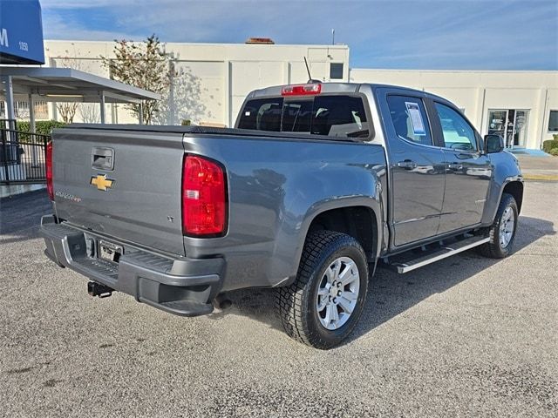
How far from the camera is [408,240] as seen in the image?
14.4ft

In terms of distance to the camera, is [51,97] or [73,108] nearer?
[51,97]

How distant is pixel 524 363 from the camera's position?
3.37 m

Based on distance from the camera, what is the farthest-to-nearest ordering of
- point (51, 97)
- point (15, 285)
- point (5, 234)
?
point (51, 97) → point (5, 234) → point (15, 285)

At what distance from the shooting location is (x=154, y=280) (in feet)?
8.91

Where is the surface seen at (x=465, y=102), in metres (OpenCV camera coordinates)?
(11.76, -6.75, 29.03)

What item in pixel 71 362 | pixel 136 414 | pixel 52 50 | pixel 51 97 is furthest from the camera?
pixel 52 50

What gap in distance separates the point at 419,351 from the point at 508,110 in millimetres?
30269

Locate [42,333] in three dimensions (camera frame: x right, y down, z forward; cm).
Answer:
(-189, 100, 367)

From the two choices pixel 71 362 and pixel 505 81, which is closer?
pixel 71 362

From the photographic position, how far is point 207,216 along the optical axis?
2680mm

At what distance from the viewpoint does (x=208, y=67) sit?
27.2 meters

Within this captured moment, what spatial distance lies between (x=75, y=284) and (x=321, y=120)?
3.04 meters

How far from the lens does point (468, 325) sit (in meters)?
4.02

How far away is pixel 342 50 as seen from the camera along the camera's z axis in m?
26.9

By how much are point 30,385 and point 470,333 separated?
333 cm

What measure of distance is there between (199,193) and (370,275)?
235 centimetres

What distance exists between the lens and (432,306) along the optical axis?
14.6 feet

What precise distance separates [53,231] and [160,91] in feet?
80.8

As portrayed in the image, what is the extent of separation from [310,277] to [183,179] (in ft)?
3.94

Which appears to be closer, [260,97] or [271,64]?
[260,97]

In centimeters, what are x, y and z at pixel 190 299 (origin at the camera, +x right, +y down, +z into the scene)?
(-54, 55, 279)

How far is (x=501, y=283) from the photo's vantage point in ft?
17.1
